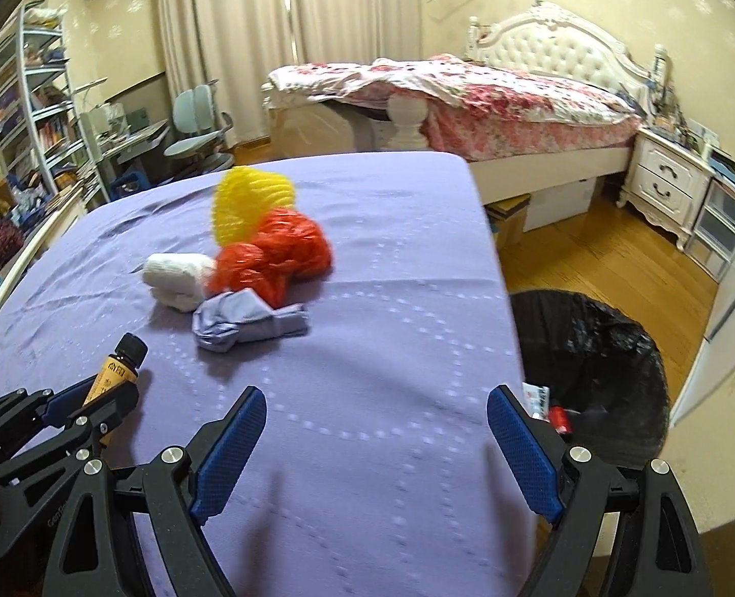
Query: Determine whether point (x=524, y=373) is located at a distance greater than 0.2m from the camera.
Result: yes
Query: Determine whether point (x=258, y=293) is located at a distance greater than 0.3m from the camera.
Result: no
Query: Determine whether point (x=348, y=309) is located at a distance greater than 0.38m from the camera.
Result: no
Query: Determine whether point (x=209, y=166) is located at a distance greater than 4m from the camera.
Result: no
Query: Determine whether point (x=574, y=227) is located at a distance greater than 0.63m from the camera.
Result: yes
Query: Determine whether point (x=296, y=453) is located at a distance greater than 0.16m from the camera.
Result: no
